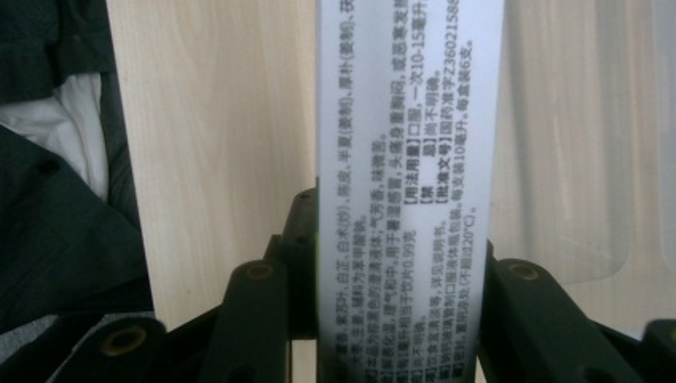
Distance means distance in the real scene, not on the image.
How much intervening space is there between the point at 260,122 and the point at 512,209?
0.218 m

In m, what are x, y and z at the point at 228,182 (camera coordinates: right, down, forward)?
(-0.085, -0.007, 0.272)

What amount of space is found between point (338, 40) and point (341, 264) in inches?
1.56

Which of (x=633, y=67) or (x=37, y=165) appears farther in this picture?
(x=37, y=165)

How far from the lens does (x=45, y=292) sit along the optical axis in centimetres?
34.2

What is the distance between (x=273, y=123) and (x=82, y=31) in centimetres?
21.7

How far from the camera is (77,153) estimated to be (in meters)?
0.334

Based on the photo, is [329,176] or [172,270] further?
[172,270]

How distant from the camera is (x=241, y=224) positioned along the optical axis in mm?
277

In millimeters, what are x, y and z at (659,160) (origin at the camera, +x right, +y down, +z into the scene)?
(272, -26, 291)

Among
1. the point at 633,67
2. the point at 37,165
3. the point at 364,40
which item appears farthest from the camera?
the point at 37,165

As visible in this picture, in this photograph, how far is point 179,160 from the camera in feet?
0.879

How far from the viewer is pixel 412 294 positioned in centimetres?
6.7

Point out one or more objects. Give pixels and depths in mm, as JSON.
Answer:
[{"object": "box", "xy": [410, 160], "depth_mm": 62}]

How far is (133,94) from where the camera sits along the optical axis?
260 millimetres

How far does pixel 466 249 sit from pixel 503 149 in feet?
0.811

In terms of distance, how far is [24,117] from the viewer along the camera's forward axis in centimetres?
30.3

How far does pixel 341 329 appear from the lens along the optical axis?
0.222 feet
